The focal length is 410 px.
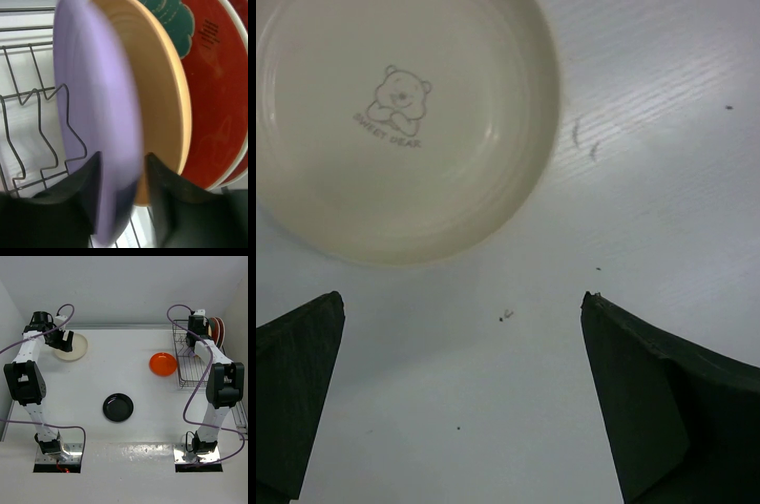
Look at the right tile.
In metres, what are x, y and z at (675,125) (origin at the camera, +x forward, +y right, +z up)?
(0.274, 0.108, 0.082)

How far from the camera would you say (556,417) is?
309 millimetres

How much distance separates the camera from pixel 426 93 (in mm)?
253

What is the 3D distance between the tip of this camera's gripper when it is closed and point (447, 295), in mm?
137

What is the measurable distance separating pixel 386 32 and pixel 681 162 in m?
0.205

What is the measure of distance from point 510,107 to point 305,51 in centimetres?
12.9

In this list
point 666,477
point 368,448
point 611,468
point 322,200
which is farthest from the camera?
point 611,468

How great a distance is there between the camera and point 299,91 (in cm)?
24.3

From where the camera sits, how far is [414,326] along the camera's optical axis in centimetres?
28.5

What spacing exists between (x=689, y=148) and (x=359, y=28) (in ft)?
0.727

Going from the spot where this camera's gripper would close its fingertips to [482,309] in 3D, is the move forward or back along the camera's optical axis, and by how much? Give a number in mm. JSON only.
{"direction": "forward", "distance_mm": 139}

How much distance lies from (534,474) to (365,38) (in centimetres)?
32.8

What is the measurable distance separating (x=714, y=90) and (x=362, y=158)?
23.0 centimetres

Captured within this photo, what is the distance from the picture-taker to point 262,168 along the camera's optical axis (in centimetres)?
24.1

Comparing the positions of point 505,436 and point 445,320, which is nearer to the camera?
point 445,320

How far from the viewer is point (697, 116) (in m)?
0.274

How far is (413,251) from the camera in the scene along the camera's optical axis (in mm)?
274

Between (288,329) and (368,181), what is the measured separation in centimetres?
17.3

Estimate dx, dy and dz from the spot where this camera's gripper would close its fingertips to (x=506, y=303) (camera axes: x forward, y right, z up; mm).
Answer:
(139, 16, -18)

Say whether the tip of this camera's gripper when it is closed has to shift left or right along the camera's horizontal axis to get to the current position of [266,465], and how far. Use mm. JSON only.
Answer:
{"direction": "left", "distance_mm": 39}

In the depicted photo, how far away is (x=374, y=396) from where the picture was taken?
0.960 feet

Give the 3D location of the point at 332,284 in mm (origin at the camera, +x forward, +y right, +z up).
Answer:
(274, -121, -23)

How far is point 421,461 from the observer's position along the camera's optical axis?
0.307 metres

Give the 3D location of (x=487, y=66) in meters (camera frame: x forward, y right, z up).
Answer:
(0.253, -0.013, 0.114)

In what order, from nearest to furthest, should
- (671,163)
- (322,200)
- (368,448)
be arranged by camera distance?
(322,200) → (671,163) → (368,448)

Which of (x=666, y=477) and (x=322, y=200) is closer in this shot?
(x=666, y=477)

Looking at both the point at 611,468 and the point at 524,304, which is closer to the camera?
the point at 524,304
